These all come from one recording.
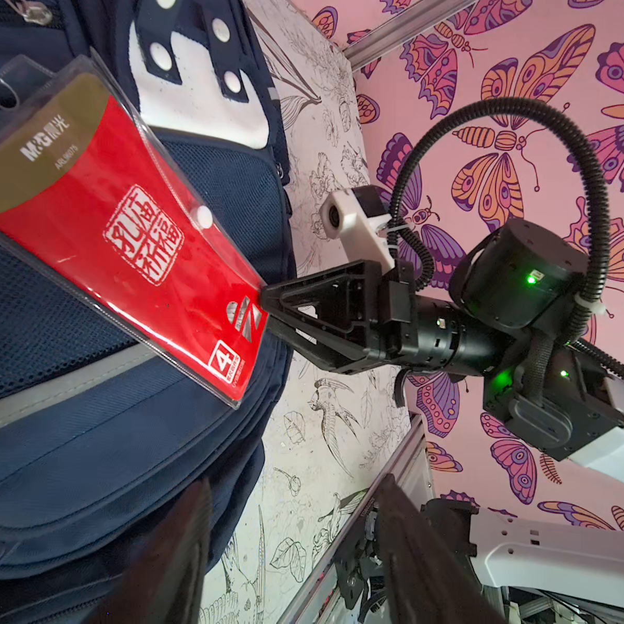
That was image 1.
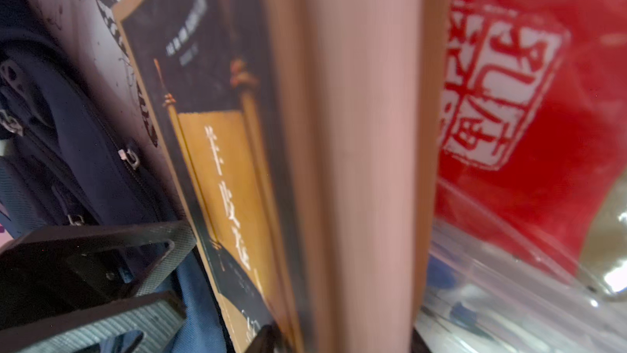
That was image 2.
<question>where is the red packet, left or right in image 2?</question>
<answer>right</answer>
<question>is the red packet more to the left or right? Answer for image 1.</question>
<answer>left</answer>
